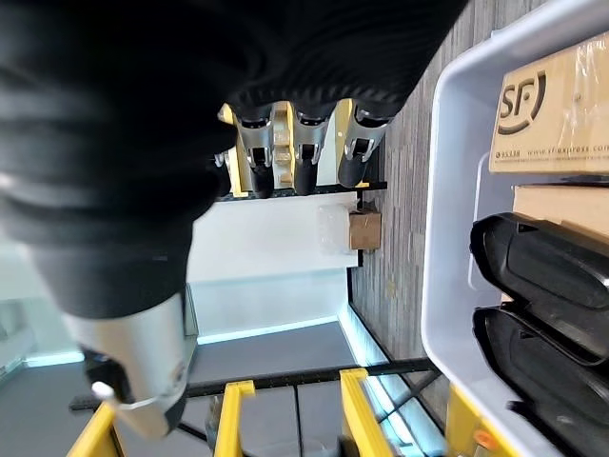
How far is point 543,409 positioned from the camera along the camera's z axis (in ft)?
1.31

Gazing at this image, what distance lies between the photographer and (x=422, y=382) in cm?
95.7

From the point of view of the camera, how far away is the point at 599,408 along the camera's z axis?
33.0cm

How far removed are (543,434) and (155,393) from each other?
0.51m

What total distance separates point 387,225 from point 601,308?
1.27 m

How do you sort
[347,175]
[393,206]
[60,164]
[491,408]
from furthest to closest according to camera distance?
[393,206]
[491,408]
[347,175]
[60,164]

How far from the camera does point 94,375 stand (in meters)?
0.07

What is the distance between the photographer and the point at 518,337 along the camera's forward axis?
0.44 meters

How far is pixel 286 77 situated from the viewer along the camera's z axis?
0.239 feet

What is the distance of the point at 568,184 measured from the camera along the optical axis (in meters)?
0.36

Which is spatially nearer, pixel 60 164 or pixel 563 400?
pixel 60 164

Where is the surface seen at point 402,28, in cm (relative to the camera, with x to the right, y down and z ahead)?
(2.4, -4.6, 6.4)

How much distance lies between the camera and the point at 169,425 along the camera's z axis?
8.2 centimetres

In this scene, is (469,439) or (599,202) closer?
(599,202)

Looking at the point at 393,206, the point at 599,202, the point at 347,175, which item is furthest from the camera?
the point at 393,206

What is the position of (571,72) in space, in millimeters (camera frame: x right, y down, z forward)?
(286, -173, 301)

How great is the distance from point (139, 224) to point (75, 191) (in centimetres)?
1.1

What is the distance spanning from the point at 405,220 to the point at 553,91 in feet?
3.61

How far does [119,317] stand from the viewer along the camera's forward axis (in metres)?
0.06

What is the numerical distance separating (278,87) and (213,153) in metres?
0.03

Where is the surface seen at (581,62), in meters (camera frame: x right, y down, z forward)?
(0.287, -0.178, 0.289)

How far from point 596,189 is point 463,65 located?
220 mm

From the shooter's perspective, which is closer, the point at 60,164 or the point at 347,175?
the point at 60,164
